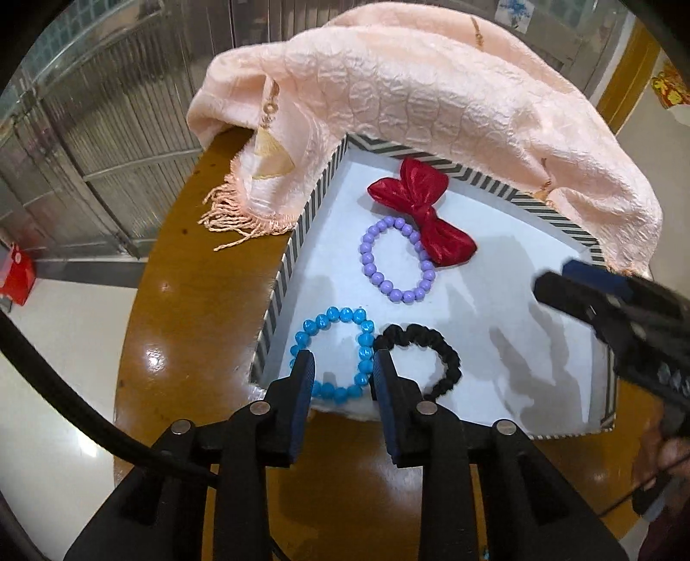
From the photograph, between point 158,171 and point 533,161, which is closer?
point 533,161

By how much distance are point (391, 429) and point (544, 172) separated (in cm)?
35.9

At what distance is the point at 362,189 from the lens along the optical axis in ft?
0.768

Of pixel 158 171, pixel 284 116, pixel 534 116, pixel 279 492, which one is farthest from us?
pixel 158 171

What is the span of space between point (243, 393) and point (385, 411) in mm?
117

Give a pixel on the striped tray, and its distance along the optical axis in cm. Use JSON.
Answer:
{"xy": [298, 233], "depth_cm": 17.4}

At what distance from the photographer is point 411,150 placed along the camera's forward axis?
8.59 inches

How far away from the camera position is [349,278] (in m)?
0.198

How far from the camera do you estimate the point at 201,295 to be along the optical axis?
18.9 cm

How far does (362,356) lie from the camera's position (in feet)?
0.560

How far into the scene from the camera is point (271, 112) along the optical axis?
0.567 feet

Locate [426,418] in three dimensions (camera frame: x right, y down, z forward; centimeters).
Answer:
(2.4, 3.9, 7.1)

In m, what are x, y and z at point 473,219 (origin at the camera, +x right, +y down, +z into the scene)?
(0.126, -0.069, 0.235)

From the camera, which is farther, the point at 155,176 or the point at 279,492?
the point at 155,176

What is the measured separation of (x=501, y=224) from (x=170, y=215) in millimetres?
341

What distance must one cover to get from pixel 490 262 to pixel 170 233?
0.302m

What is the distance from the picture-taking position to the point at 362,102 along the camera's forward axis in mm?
203

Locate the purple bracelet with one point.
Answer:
[395,259]

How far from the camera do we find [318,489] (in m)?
0.140
